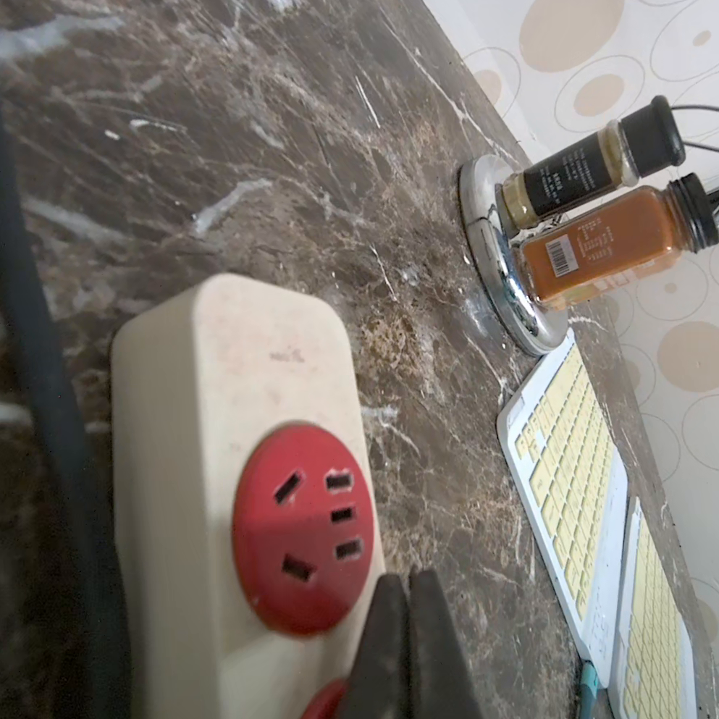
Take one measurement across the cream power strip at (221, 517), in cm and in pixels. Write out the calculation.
Actual span ≈ 4.9 cm
Opposite edges: (116, 524), (373, 507)
Span in the image = √((373 - 116)² + (524 - 507)²) = 258 px
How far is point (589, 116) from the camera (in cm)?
61.5
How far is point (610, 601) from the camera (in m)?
0.310
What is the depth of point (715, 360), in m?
0.742
